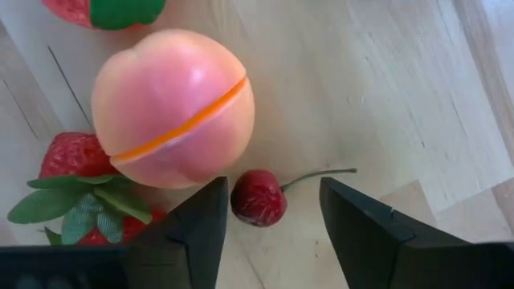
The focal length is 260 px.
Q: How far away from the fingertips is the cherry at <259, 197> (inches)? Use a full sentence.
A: From the fingertips, the distance to the cherry at <259, 197> comes to 0.4 in.
